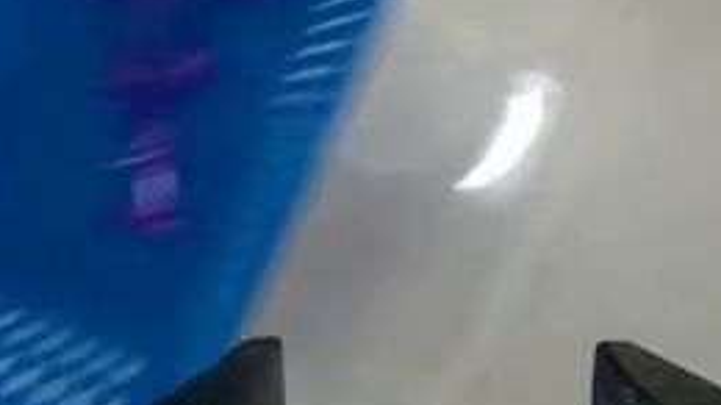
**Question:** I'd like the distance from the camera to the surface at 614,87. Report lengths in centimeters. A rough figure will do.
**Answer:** Approx. 26 centimetres

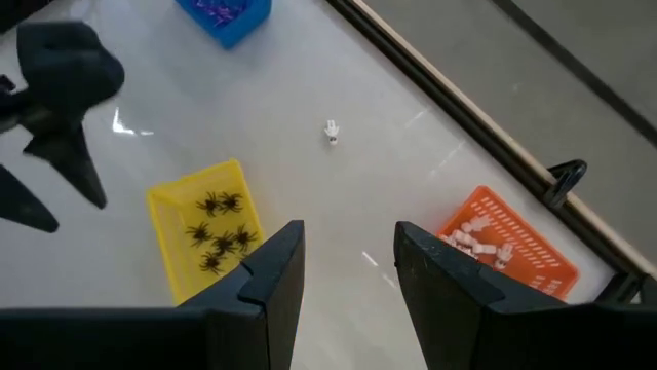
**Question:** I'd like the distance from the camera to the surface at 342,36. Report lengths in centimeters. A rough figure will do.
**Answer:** Approx. 50 centimetres

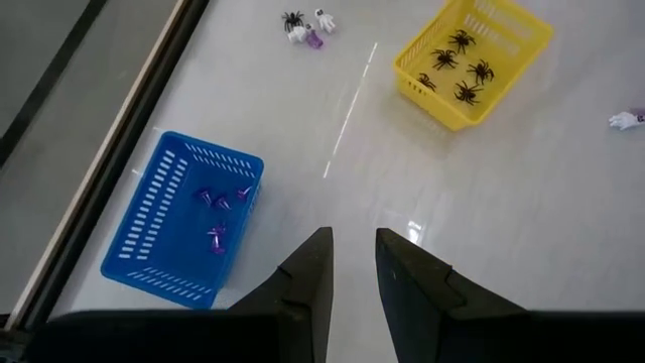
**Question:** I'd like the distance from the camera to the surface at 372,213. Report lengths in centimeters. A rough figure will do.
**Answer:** Approx. 37 centimetres

